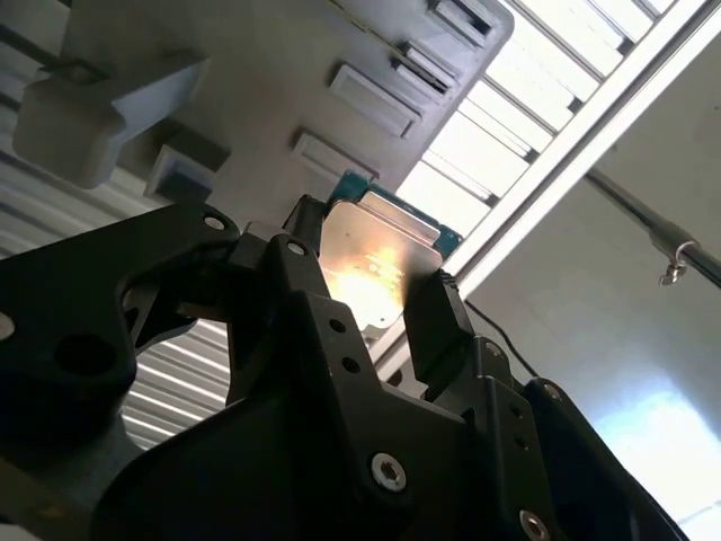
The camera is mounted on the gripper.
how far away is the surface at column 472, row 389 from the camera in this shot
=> 9.9 centimetres
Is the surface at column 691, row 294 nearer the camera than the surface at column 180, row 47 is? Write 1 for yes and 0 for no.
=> 0
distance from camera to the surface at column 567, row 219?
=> 125.1 centimetres
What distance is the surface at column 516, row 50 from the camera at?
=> 26.9 centimetres
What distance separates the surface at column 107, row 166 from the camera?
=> 16.5 centimetres
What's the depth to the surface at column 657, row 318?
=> 144.4 centimetres
